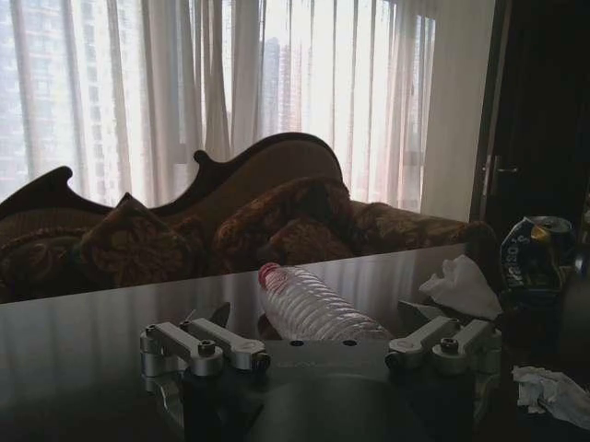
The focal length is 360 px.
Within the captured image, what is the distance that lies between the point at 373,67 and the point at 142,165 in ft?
5.953

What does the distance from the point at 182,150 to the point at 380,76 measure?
1.617 m

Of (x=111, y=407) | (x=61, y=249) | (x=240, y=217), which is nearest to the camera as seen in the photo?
(x=111, y=407)

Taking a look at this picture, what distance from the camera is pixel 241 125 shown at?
2322 mm

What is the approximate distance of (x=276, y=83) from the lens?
2.389 meters

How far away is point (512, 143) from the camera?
2032mm

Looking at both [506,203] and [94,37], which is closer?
[94,37]

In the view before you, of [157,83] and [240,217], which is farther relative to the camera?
[157,83]

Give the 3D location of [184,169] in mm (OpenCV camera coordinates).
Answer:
(-672, -330, 2184)

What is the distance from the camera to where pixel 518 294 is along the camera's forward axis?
18.25 inches

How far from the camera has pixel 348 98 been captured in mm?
2662

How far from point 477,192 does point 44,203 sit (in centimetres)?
217.1

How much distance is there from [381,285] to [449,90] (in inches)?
85.51

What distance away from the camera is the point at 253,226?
152.3cm

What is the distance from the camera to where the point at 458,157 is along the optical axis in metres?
2.234

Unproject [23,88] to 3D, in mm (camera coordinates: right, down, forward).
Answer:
(-1326, -660, 1742)

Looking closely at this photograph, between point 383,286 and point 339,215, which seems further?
point 339,215

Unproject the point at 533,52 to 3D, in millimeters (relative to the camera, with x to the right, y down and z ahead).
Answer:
(1302, -946, 1960)

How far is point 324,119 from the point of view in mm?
2597

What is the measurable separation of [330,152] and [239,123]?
2.350ft

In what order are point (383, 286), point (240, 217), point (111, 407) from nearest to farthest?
point (111, 407) → point (383, 286) → point (240, 217)

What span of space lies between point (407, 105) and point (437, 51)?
64.7cm

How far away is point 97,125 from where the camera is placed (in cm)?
192.0
